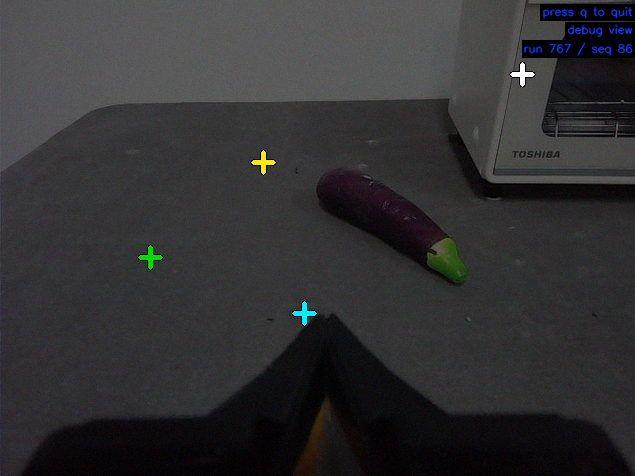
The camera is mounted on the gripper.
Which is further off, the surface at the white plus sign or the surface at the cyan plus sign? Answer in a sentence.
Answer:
The surface at the white plus sign lies farther out.
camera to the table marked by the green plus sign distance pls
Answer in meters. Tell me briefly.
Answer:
About 0.369 metres from the camera.
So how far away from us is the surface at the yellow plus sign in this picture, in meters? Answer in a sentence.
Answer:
I'd estimate 0.530 metres.
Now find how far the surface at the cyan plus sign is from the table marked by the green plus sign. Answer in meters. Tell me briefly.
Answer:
Estimated: 0.146 metres.
